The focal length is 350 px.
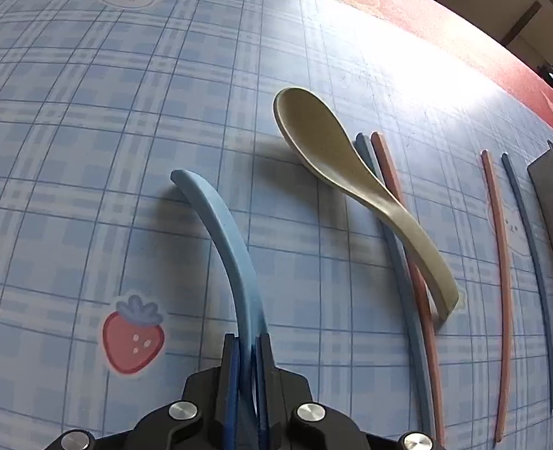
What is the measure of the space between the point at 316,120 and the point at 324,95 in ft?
0.17

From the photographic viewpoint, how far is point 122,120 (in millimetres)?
160

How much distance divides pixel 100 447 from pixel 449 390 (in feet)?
0.55

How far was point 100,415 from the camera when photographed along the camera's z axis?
0.10m

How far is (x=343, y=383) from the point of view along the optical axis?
0.14 metres

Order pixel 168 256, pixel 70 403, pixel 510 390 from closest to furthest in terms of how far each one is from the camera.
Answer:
1. pixel 70 403
2. pixel 168 256
3. pixel 510 390

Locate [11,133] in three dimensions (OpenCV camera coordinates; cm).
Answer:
(-13.2, -5.0, 13.6)

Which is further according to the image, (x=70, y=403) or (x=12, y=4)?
(x=12, y=4)

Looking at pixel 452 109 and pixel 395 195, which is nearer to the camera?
pixel 395 195

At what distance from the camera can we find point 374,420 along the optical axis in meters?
0.14

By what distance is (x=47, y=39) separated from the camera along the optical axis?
17.0 cm

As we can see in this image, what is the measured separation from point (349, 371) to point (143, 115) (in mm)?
159

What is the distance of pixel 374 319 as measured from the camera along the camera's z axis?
0.518 ft

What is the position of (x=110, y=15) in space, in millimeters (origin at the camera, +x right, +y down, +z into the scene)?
(-112, -153, 195)

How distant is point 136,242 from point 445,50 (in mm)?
398

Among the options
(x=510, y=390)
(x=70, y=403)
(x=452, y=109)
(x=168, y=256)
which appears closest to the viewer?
(x=70, y=403)

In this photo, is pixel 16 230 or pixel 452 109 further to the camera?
pixel 452 109

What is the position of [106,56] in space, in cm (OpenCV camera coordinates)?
(-9.9, -10.5, 17.6)

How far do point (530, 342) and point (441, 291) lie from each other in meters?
0.12

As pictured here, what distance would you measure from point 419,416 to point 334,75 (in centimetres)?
22.0

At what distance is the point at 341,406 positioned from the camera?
13.4 centimetres

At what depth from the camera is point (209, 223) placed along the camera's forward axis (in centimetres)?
12.9

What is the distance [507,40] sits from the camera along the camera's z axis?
1.12 metres
